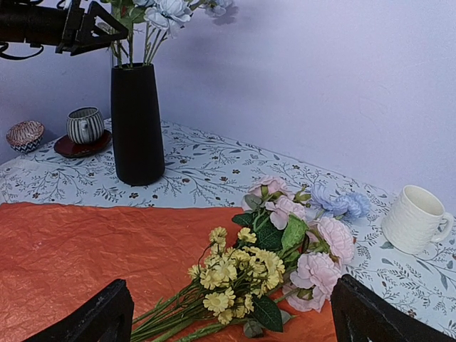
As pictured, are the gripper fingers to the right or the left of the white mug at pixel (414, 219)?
left
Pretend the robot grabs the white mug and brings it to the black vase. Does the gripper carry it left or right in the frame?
left
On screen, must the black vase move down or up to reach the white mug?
down
